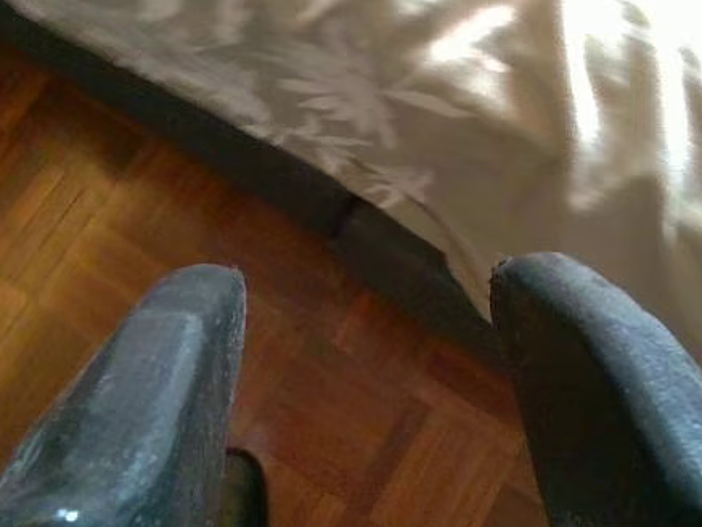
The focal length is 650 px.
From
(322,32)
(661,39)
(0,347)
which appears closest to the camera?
(661,39)

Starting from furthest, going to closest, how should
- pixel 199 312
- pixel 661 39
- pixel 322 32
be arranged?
1. pixel 322 32
2. pixel 661 39
3. pixel 199 312

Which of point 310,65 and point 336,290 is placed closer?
point 310,65

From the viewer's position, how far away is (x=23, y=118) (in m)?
0.74

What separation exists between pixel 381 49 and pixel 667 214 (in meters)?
0.16

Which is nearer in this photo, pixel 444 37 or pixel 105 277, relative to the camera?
pixel 444 37

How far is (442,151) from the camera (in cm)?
35.1

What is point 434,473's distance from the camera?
0.71 meters

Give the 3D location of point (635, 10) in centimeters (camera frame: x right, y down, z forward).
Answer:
(12.3, -11.0, 27.7)

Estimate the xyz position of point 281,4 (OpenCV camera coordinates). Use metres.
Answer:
(-0.035, -0.130, 0.320)

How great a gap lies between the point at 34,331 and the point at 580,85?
2.087ft

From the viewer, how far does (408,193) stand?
404 millimetres

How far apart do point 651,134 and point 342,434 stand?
1.679ft

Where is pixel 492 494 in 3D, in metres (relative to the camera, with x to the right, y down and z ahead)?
(0.154, 0.252, 0.712)

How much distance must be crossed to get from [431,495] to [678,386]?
0.69 meters

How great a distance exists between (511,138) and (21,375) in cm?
61.0

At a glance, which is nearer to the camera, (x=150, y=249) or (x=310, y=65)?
(x=310, y=65)

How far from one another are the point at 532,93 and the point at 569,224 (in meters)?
0.07

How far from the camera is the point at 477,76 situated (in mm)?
305

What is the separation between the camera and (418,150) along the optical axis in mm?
361

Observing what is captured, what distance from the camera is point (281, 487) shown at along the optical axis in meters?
0.70

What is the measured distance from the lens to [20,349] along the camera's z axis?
2.312 feet

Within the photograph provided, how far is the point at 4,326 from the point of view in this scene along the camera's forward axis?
70.7 centimetres
